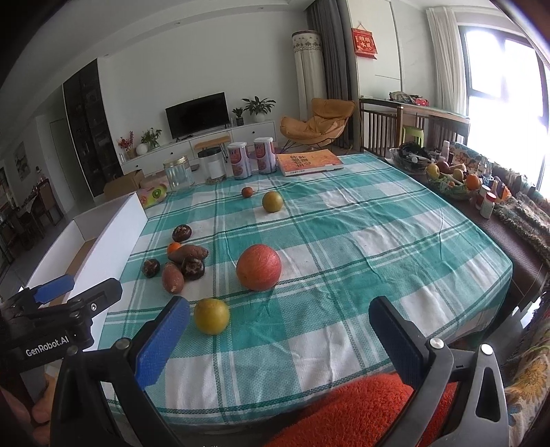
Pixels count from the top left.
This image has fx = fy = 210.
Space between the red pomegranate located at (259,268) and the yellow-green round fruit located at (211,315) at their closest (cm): 4.2
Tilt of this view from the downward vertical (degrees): 55
